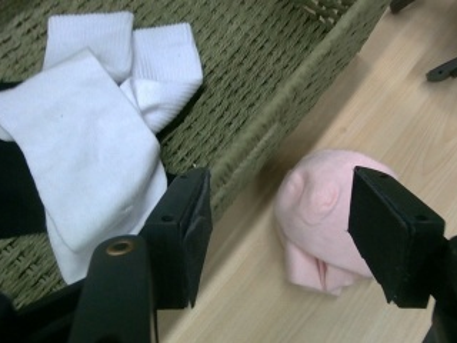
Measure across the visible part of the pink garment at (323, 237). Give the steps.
Actual size ≈ 10.4 cm
Endpoints: (312, 288), (343, 150)
Size in pixels = √((343 - 312)² + (288 - 150)²) = 141 px
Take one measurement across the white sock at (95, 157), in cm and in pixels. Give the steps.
Actual size ≈ 7.8 cm
Endpoints: (37, 185), (148, 133)
Size in pixels = √((148 - 37)² + (185 - 133)²) = 123 px
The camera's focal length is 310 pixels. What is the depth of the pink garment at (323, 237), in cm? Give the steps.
Depth = focal length × actual size / size in pixels = 310 × 10.4 / 141 = 22.9 cm
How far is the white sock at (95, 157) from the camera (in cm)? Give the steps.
Depth = focal length × actual size / size in pixels = 310 × 7.8 / 123 = 19.7 cm
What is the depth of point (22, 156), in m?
0.22
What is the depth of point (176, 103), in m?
0.24
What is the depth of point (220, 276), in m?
0.23
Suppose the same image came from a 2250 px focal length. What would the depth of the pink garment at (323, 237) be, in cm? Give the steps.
Depth = focal length × actual size / size in pixels = 2250 × 10.4 / 141 = 166.0 cm
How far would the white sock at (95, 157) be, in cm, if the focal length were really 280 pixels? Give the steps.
Depth = focal length × actual size / size in pixels = 280 × 7.8 / 123 = 17.8 cm
